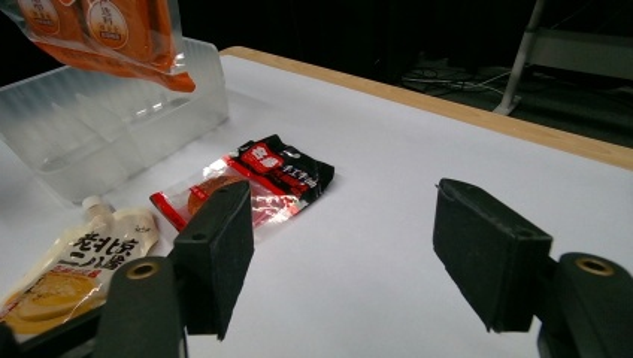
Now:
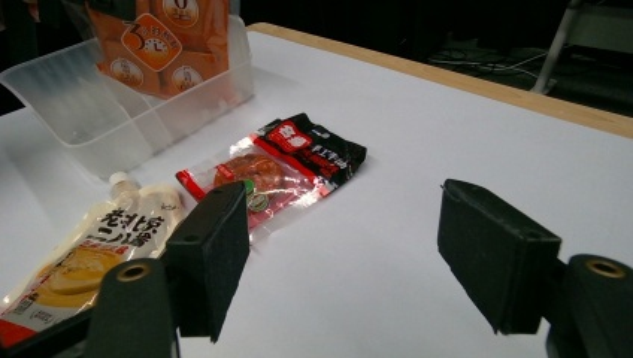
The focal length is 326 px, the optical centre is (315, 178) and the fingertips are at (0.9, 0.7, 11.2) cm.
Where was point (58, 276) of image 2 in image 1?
[28, 303]
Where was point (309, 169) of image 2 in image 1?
[280, 188]
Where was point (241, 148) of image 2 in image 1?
[214, 170]
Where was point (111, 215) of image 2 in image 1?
[84, 239]
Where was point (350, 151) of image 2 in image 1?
[319, 170]
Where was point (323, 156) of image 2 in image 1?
[294, 176]
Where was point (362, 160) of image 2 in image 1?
[330, 178]
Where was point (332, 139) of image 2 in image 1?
[302, 159]
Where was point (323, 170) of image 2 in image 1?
[293, 189]
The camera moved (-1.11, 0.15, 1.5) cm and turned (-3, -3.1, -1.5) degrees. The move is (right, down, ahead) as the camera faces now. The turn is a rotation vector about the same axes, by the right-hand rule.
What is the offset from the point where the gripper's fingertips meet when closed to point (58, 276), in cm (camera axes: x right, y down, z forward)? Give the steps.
In image 1: (28, 303)
Lens distortion: small
With the camera's turn undone = (28, 303) rotated by (3, 3.1, 1.5) degrees = (60, 272)
Shift in y = 272 − 276 = -4 px, too small to triangulate
Estimated depth ≈ 23.1 cm
Right of the camera ≈ -18.4 cm
Down from the camera ≈ 7.0 cm
Offset = (right, down, depth) − fingertips = (-18.4, 7.0, 23.1) − (0.9, 0.7, 11.2) = (-19.3, 6.3, 11.9) cm
Is that point where the fingertips would close? no
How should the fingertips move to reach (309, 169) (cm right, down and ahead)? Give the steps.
In image 1: (280, 188)
Lens distortion: small
With the camera's turn undone = (280, 188) rotated by (3, 3.1, 1.5) degrees = (298, 170)
Shift in x = 298 − 309 = -11 px
Pixels from centre = 298 − 315 = -17 px
Depth = (focal length × move right − pixels from centre × move ahead) ÷ shift = (326 × (-1.11) − (-17) × 1.5) ÷ (-11) = (-361.86 − (-25.5)) ÷ (-11) = -336.36 ÷ (-11) = 30.6 cm
Right of the camera = (x − centre x) × depth ÷ focal length = (309 − 315) × 30.6 ÷ 326 = -0.6 cm
Down from the camera = (y − centre y) × depth ÷ focal length = (169 − 178) × 30.6 ÷ 326 = -0.8 cm
Offset = (right, down, depth) − fingertips = (-0.6, -0.8, 30.6) − (0.9, 0.7, 11.2) = (-1.5, -1.5, 19.4) cm
Is that point where the fingertips would close? no
